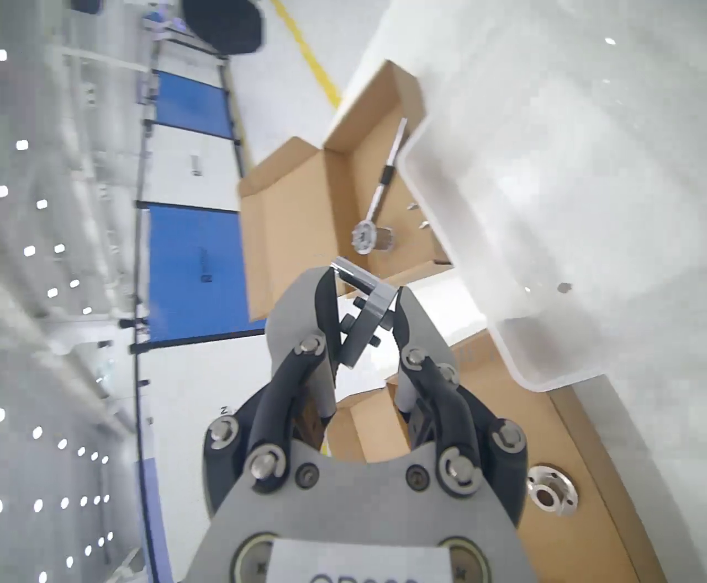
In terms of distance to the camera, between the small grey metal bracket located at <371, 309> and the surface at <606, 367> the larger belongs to the surface at <606, 367>.
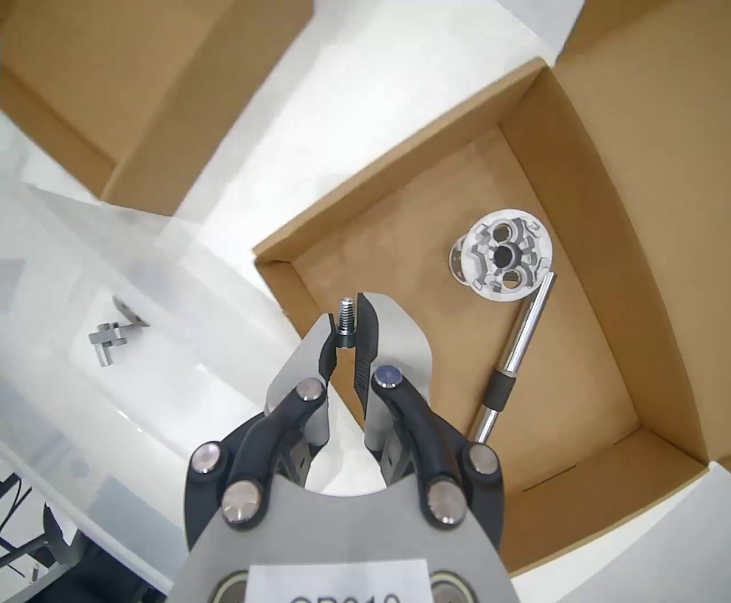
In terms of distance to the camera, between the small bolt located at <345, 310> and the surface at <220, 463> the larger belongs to the small bolt located at <345, 310>.
